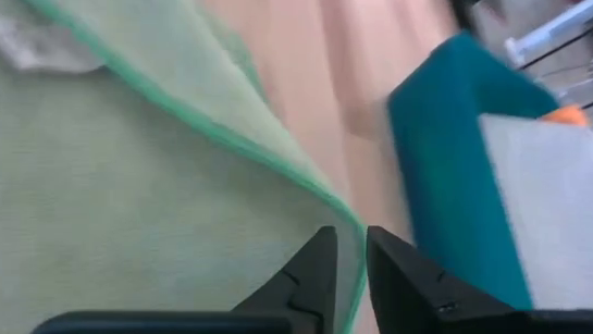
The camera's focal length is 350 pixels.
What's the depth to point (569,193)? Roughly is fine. About 24 centimetres.
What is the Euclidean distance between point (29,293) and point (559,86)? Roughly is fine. My estimate is 367 centimetres.
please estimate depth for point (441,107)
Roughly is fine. 22 centimetres, roughly.
